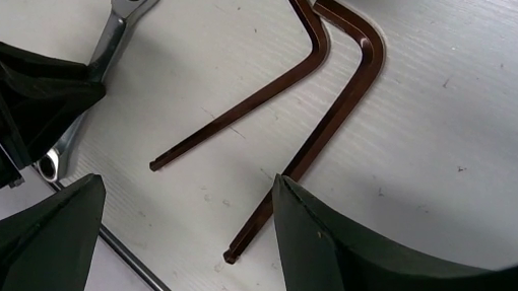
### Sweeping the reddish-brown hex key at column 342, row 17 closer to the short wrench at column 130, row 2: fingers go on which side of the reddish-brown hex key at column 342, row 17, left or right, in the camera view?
right

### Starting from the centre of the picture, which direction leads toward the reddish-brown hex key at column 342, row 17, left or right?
right

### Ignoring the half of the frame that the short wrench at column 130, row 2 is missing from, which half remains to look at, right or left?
left

